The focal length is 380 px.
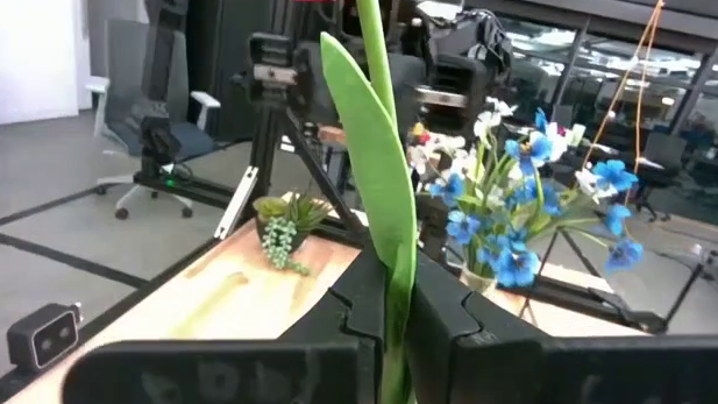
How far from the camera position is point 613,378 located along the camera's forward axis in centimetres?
3.4

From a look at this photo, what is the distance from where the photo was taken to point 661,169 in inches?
159.83

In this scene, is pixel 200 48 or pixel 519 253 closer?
pixel 519 253

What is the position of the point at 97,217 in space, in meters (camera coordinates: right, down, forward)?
(-1.683, 0.097, 2.417)

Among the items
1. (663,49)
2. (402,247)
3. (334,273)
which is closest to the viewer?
(402,247)

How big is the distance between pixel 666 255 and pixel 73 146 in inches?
218.28

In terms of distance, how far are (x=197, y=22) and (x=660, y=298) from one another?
4.006 m

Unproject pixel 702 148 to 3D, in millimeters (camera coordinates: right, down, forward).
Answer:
(3651, -569, 3928)

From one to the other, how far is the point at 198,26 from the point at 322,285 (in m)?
2.994

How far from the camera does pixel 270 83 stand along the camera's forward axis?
314mm

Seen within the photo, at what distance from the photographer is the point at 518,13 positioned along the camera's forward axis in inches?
161.84

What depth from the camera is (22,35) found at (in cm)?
347.9

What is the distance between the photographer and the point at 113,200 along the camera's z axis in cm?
263.9

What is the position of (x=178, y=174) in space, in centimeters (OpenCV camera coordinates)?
(-40.1, -6.2, 83.8)

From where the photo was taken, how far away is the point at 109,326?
445mm

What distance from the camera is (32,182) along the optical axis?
2.684m

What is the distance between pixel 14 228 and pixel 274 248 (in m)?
2.369

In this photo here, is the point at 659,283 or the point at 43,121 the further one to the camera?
the point at 43,121

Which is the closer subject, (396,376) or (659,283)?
(396,376)

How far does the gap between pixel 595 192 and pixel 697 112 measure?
491.9 centimetres

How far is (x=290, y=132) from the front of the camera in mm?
724

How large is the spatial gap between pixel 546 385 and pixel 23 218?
300.7 centimetres

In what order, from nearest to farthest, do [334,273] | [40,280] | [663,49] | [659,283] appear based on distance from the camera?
[334,273] < [40,280] < [659,283] < [663,49]
